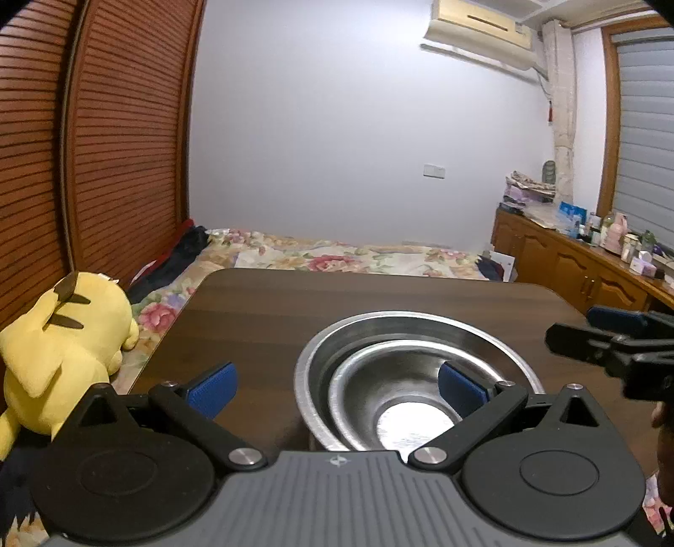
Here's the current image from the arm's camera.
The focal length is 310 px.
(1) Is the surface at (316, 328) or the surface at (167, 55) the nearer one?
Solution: the surface at (316, 328)
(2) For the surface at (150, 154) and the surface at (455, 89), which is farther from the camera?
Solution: the surface at (455, 89)
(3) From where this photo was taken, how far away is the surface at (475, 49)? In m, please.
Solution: 1.59m
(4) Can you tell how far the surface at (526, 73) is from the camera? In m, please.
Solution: 1.70m
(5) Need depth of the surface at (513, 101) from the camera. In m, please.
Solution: 1.81m
